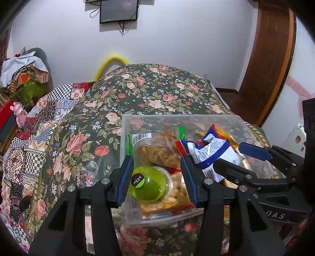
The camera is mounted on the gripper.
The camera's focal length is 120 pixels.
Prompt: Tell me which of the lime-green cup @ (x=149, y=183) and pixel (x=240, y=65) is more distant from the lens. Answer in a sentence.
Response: Checking the lime-green cup @ (x=149, y=183) against pixel (x=240, y=65), the farther from the camera turns out to be pixel (x=240, y=65).

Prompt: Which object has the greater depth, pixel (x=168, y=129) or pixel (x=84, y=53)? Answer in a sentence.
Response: Of the two, pixel (x=168, y=129) and pixel (x=84, y=53), the farther is pixel (x=84, y=53).

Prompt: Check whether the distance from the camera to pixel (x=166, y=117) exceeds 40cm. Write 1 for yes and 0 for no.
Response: 0

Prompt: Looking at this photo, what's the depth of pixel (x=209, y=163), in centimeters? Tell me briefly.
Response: The camera depth at pixel (x=209, y=163) is 14.4cm.

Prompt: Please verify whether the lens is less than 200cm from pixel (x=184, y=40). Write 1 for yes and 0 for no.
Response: 1

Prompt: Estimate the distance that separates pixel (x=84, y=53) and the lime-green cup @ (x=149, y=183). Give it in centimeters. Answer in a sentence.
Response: The real-world distance between pixel (x=84, y=53) and the lime-green cup @ (x=149, y=183) is approximately 148.6cm.

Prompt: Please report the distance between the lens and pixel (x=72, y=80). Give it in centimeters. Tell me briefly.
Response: The camera depth at pixel (x=72, y=80) is 114.8cm.

